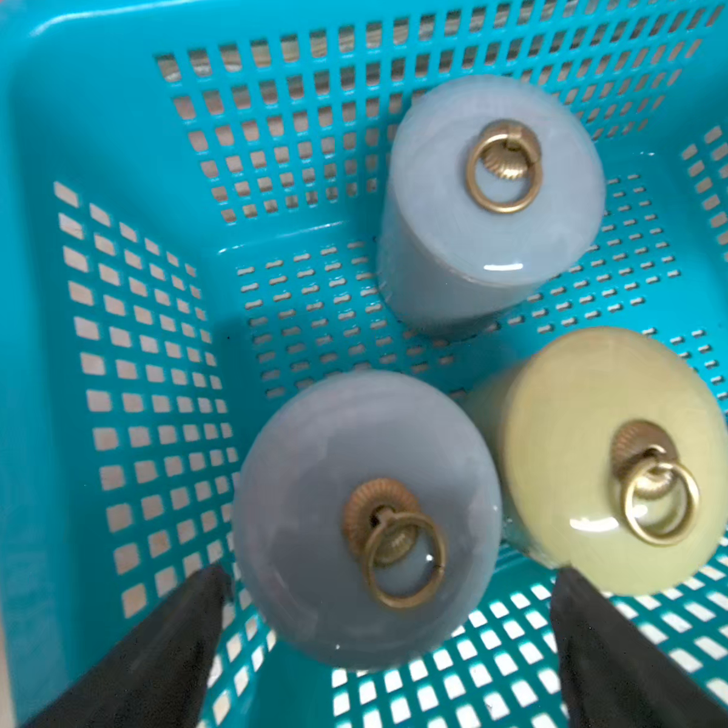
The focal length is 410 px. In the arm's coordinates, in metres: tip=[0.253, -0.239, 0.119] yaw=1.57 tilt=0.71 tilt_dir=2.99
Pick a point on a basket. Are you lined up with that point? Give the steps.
Basket: at (176, 138)
Going straight down, the gripper lands at: (376, 579)
Offset right in the image ≈ -0.076 m
Offset up in the image ≈ 0.144 m
Image right, in the arm's axes = (cos(yaw), sin(yaw)) = (cos(1.57), sin(1.57)) = (0.001, 1.000)
Image up, in the arm's axes = (-sin(yaw), cos(yaw)) = (-1.000, 0.001)
Move = offset right × image right + offset up × image up = -0.076 × (0.001, 1.000) + 0.144 × (-1.000, 0.001) = (-0.144, -0.076) m
Target = tip + move = (0.253, -0.239) + (-0.144, -0.076) = (0.109, -0.315) m
Length of the move = √((-0.144)² + (-0.076)²) = 0.163 m
Lined up (within 0.02 m)? 0.163 ≥ 0.02, so no
